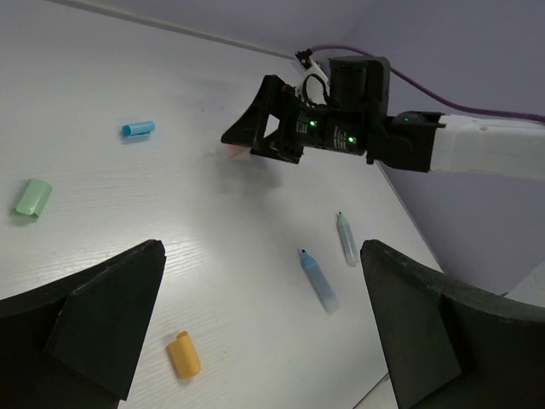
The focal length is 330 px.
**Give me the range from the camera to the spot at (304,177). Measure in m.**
It's roughly 0.63 m from the lens.

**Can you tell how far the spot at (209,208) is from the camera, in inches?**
Somewhere near 18 in.

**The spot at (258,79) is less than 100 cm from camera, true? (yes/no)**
yes

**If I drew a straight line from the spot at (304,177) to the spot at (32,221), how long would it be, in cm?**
That's roughly 43 cm.

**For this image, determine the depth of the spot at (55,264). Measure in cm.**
33 cm, roughly.

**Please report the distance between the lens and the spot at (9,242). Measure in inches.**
Roughly 12 in.

